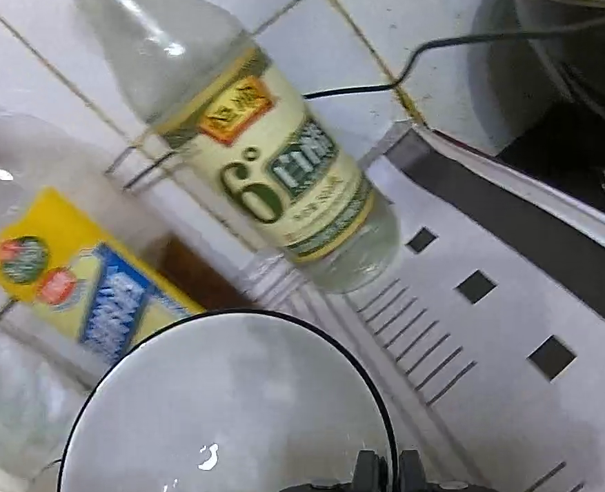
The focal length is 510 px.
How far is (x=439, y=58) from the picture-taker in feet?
1.069

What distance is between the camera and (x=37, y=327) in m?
0.309

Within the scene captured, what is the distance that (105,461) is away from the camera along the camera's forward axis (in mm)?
160

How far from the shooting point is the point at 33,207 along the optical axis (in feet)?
0.682

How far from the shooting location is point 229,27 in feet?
0.699

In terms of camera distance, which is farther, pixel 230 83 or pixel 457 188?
pixel 457 188

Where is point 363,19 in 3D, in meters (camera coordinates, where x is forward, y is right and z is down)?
(0.304, 0.032, -0.146)

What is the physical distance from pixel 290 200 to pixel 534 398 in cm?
13.9

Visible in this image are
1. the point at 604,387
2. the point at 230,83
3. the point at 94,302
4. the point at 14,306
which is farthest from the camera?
the point at 14,306

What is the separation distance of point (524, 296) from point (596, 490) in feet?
0.301

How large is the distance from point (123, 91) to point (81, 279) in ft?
0.294

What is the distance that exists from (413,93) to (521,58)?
3.60 inches

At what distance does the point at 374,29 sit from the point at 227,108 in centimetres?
14.5

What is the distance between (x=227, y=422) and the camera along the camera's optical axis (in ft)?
0.574

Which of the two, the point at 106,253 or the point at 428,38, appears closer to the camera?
the point at 106,253

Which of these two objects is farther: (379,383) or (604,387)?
(379,383)

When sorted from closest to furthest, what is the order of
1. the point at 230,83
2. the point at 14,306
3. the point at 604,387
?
1. the point at 604,387
2. the point at 230,83
3. the point at 14,306

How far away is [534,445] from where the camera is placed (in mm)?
153

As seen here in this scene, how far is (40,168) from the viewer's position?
0.217m

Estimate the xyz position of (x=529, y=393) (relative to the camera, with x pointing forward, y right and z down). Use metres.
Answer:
(0.169, 0.083, 0.053)

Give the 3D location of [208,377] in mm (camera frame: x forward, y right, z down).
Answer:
(173, -33, 44)

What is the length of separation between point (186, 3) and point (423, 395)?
0.200 metres

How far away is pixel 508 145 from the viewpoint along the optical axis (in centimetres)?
36.0
